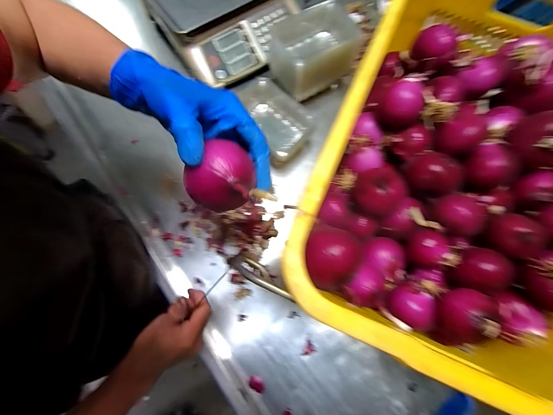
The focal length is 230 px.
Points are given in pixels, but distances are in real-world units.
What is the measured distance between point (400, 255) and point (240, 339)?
0.347m

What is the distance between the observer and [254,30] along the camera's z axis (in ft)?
2.067

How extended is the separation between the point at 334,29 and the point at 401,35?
170 mm

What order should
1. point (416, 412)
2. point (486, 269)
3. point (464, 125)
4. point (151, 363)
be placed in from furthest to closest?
point (416, 412), point (464, 125), point (486, 269), point (151, 363)

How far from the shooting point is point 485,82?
413 millimetres

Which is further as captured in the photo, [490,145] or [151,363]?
[490,145]

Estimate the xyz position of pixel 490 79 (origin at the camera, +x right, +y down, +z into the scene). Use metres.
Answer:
(0.375, -0.224, 0.410)

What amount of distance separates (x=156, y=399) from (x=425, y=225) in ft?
4.856

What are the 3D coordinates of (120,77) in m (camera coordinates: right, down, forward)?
(-0.148, -0.124, 0.222)

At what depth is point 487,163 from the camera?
0.365 meters

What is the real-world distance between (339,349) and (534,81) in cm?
57.5

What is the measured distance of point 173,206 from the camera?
0.549 m

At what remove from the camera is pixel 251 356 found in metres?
0.464

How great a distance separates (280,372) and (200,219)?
1.158 ft

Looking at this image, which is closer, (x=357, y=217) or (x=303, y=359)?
(x=357, y=217)

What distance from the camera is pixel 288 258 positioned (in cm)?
22.9

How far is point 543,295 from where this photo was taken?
31.3 centimetres

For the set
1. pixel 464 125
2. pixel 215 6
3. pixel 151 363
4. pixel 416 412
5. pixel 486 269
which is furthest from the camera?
pixel 215 6

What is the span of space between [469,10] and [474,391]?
2.003 ft

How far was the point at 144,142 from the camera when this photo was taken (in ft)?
1.992

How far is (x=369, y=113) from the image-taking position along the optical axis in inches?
17.69

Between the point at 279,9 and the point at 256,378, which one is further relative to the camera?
the point at 279,9

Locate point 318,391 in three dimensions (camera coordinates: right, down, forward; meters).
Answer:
(0.081, 0.356, 0.452)
